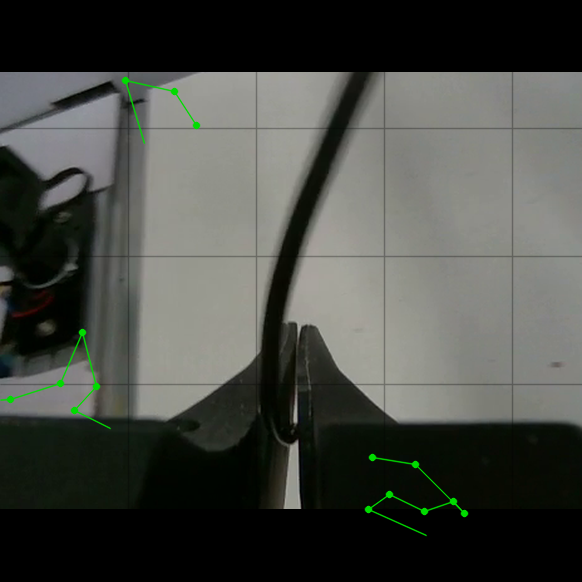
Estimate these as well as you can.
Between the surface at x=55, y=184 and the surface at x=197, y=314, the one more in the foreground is the surface at x=197, y=314.
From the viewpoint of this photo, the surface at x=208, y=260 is 49 cm away.
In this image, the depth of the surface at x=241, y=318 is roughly 45 cm.
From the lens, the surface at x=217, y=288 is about 47 cm away.
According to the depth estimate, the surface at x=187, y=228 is 52 cm from the camera.
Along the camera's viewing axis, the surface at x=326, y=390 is 9 cm out.
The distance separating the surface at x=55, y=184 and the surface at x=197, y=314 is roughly 28 cm.
